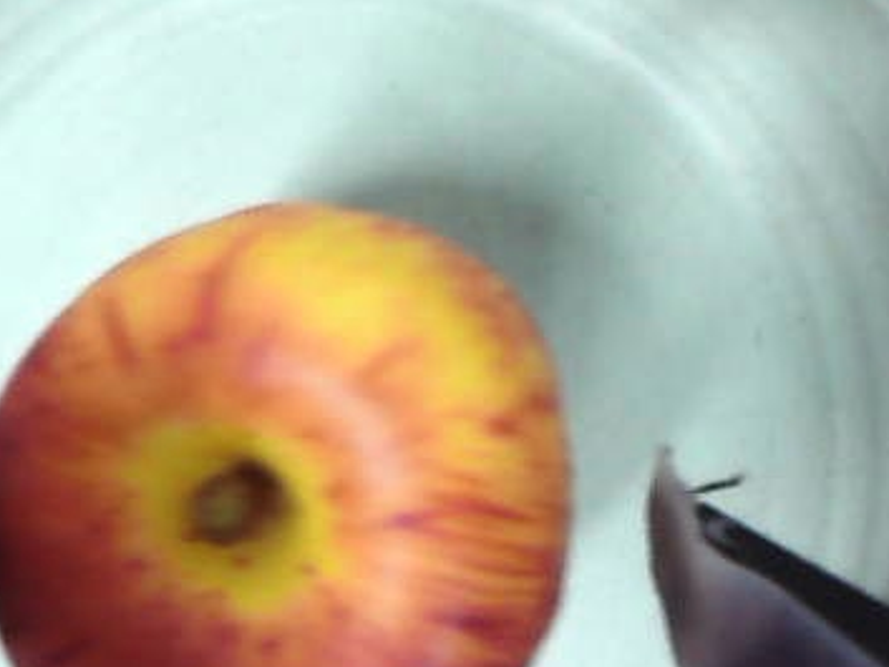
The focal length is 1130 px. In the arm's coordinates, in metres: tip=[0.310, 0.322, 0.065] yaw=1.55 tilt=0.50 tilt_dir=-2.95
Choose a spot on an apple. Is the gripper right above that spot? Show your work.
Apple: pixel (278, 461)
Spot straight below the gripper: (321, 512)
Offset right in the image ≈ -0.001 m
Offset up in the image ≈ 0.007 m
Image right, in the arm's axes = (cos(yaw), sin(yaw)) = (cos(1.55), sin(1.55)) = (0.021, 1.000)
Image up, in the arm's axes = (-sin(yaw), cos(yaw)) = (-1.000, 0.021)
Move = offset right * image right + offset up * image up = -0.001 * (0.021, 1.000) + 0.007 * (-1.000, 0.021) = (-0.007, -0.001) m
Target = tip + move = (0.310, 0.322) + (-0.007, -0.001) = (0.303, 0.321) m
Distance to move = sqrt((-0.007)^2 + (-0.001)^2) = 0.007 m
Lined up (within 0.02 m)? 0.007 < 0.02, so yes
